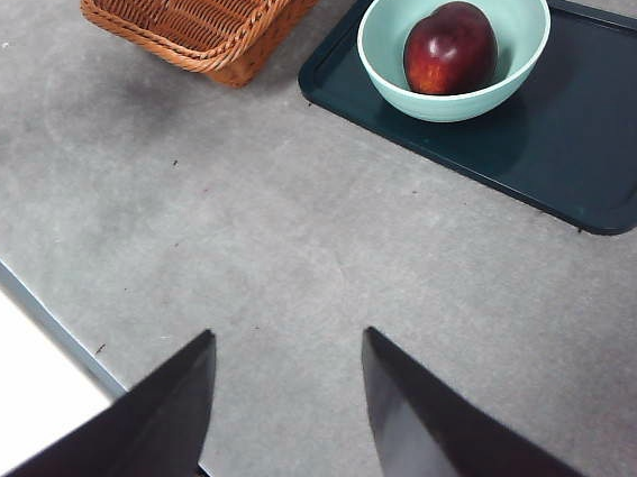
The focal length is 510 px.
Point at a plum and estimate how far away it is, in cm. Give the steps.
Pixel: (449, 47)
Edge pixels: (405, 48), (496, 48)
Apparent size = 496 - 405 = 91 px
Real size ~ 5.9 cm
Distance from the camera = focal length * real size / apparent size = 510 * 5.9 / 91 = 33.1 cm
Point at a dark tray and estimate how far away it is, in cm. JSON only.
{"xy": [582, 125], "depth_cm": 34.0}
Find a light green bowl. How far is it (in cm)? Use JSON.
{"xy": [512, 12], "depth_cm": 35.0}
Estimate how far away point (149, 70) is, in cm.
48.4
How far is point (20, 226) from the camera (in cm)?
43.8
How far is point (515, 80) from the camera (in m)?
0.311
